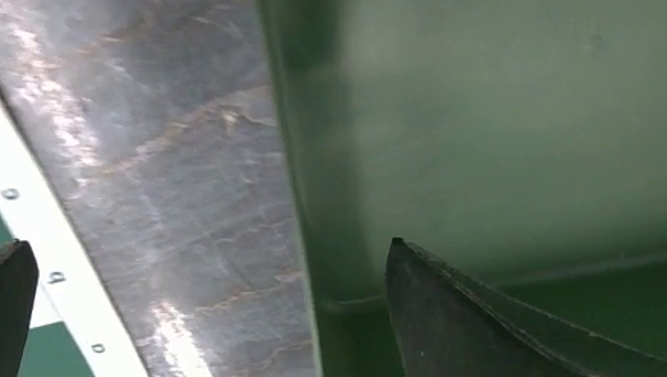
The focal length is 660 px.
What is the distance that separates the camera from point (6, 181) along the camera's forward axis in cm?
20.1

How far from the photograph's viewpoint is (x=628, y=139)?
0.753 feet

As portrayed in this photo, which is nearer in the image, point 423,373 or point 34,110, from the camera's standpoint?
point 423,373

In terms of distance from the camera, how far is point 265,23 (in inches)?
7.48

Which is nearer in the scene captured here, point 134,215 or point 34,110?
point 34,110

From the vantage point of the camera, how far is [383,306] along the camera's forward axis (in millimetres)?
249

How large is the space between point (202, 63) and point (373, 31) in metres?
0.05

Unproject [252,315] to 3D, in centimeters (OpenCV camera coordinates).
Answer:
(-3.1, 4.8, 24.9)

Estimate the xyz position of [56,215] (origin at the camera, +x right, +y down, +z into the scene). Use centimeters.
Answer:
(-9.4, 0.9, 21.1)

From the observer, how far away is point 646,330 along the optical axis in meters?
0.23

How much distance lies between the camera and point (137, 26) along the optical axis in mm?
184

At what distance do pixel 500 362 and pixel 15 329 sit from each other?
93mm

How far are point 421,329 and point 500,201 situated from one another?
0.12m

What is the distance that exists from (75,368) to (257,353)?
0.07m

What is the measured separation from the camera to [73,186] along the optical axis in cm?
20.8

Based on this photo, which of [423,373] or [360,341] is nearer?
[423,373]

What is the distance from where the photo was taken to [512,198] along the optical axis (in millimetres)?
236

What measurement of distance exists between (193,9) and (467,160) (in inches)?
4.00

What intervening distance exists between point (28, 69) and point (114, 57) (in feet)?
0.09

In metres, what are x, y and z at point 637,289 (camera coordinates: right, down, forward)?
(0.102, 0.034, 0.244)

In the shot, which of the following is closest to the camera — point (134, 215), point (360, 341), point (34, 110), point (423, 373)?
point (423, 373)

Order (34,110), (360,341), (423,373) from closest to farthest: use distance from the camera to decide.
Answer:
1. (423,373)
2. (34,110)
3. (360,341)

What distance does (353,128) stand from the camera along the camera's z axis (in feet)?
0.70
